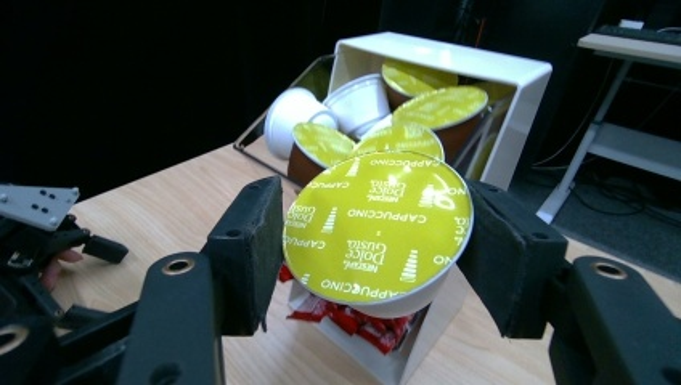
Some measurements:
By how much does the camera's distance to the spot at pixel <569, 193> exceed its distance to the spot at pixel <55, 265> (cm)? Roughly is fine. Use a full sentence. Relative to the camera, the spot at pixel <569, 193> is deeper than the spot at pixel <55, 265> by 139 cm.
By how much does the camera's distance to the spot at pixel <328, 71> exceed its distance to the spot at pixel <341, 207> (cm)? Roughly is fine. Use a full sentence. Relative to the camera, the spot at pixel <328, 71> is deeper than the spot at pixel <341, 207> by 17 cm.
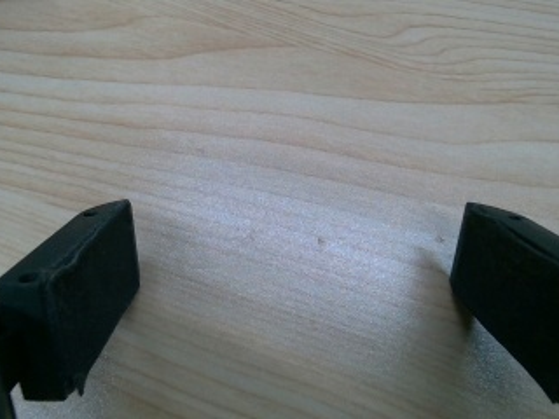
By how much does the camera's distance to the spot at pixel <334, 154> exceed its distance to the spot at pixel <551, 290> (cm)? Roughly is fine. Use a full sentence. Relative to the camera, the spot at pixel <334, 154> is deeper than the spot at pixel <551, 290> by 6 cm.
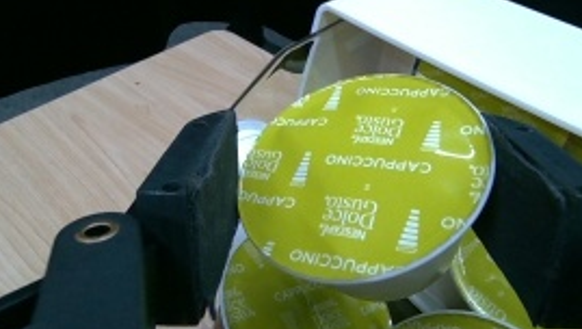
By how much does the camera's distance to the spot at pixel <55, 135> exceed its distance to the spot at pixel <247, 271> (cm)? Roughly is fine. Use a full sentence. Relative to the camera, the spot at pixel <55, 135> is deeper than the spot at pixel <247, 271> by 33 cm.
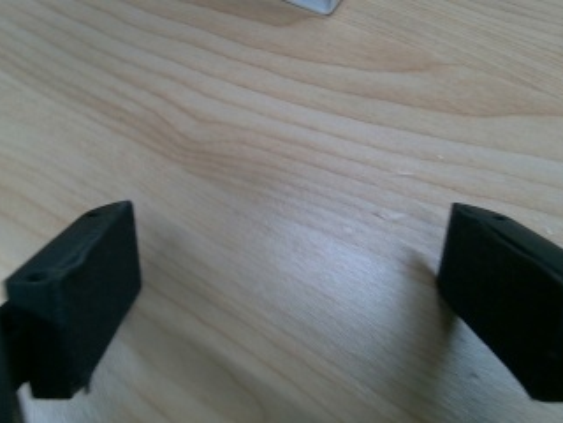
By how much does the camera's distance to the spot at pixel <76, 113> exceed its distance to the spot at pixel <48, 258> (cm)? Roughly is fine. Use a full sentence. Relative to the camera, the spot at pixel <76, 113> is deeper than the spot at pixel <48, 258> by 6 cm.
